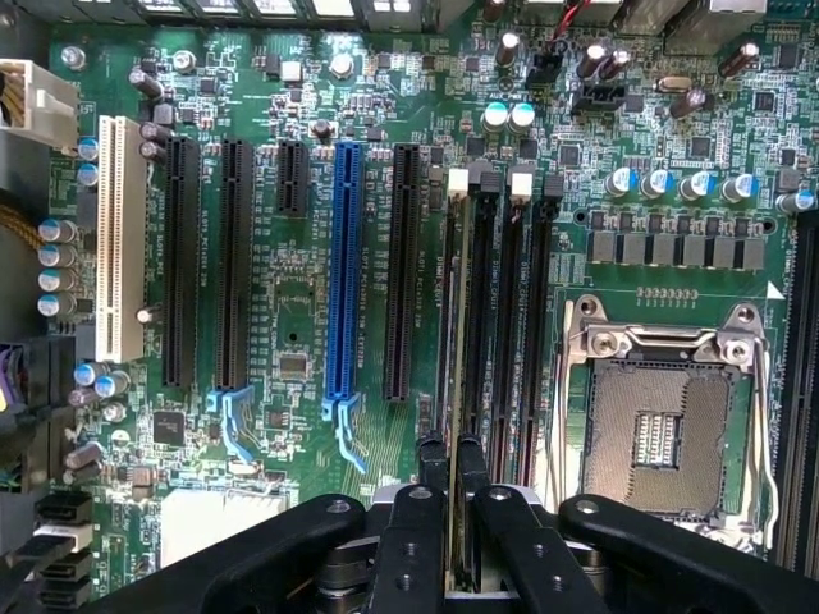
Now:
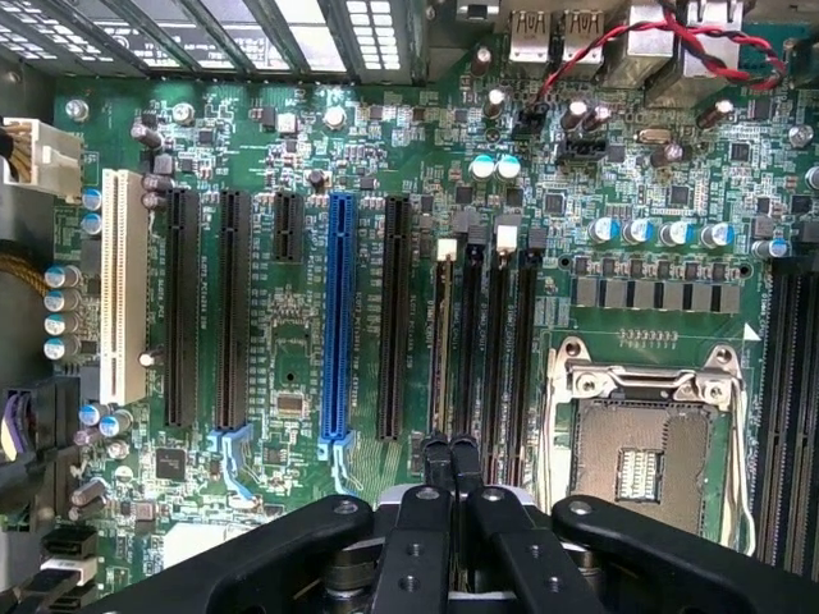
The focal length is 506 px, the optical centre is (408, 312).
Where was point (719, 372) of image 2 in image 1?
[742, 332]
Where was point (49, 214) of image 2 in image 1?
[44, 166]
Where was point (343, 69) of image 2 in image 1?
[351, 13]
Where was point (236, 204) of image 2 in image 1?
[238, 153]
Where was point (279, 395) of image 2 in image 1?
[282, 356]
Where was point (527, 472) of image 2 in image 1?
[540, 438]
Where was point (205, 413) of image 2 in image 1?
[204, 375]
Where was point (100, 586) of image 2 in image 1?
[95, 554]
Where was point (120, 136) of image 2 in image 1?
[119, 86]
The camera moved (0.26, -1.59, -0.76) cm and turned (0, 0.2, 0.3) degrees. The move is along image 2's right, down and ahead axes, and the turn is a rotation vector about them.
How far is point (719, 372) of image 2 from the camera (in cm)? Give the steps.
In image 1: (742, 332)
Lens distortion: small
With the camera's turn undone = (742, 332) rotated by (0, -0.2, -0.3) degrees = (740, 330)
Parallax in y = 330 - 372 = -42 px
Pixels from centre = 330 - 312 = 18 px
Depth = (focal length * move down - pixels from centre * move ahead) / parallax = (506 * (-1.59) - 18 * (-0.76)) / (-42) = (-804.54 - (-13.68)) / (-42) = -790.86 / (-42) = 18.8 cm
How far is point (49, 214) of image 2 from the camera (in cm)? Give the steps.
In image 1: (44, 166)
Lens distortion: small
With the camera's turn undone = (44, 166) rotated by (0, -0.2, -0.3) degrees = (41, 168)
Parallax in y = 168 - 214 = -46 px
Pixels from centre = 168 - 312 = -144 px
Depth = (focal length * move down - pixels from centre * move ahead) / parallax = (506 * (-1.59) - (-144) * (-0.76)) / (-46) = (-804.54 - 109.44) / (-46) = -913.98 / (-46) = 19.9 cm
